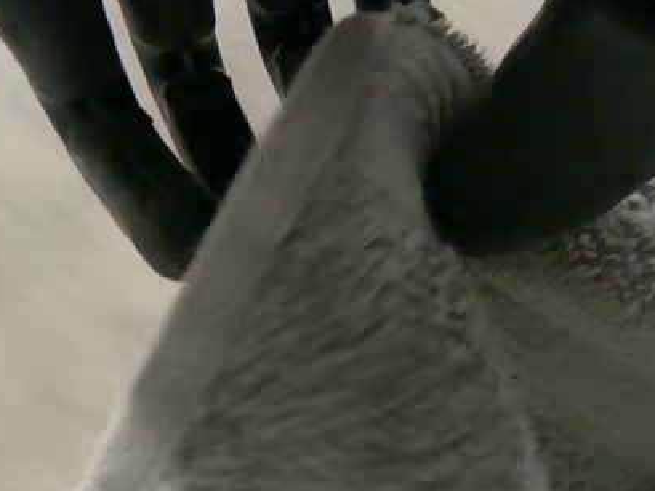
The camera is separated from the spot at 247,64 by 632mm.
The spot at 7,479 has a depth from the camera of 549mm.
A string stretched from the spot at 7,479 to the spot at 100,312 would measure 162mm.
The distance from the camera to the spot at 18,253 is 568mm.
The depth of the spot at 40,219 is 574mm.
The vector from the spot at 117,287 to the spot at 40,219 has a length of 88mm.
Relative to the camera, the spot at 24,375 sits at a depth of 560mm.
